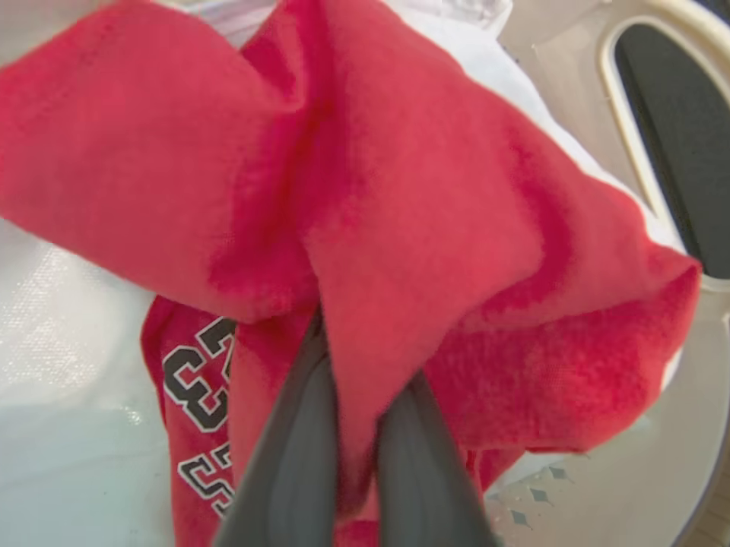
Next: point column 97, row 298 or point column 726, row 269, which is closer to the camera? Answer: point column 97, row 298
I need the actual distance from point column 702, row 192 to point column 97, row 298, not the on-screen one. [centimeters] Digits only. Answer: 38.0
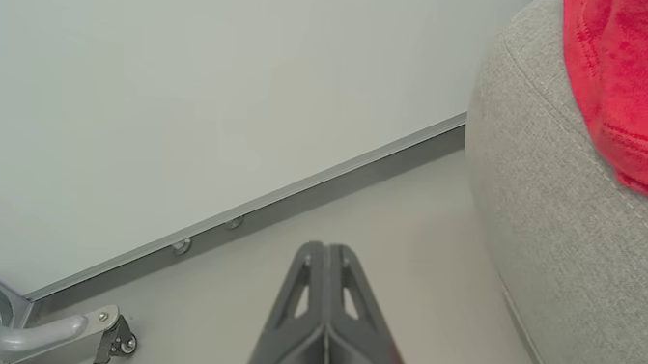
Next: point column 133, row 282 or point column 196, row 150, which is closer to the camera? Answer: point column 196, row 150
I need the actual distance from point column 75, row 323 to point column 349, row 350, not the on-screen one. [centimeters] Digits only. Answer: 74.9
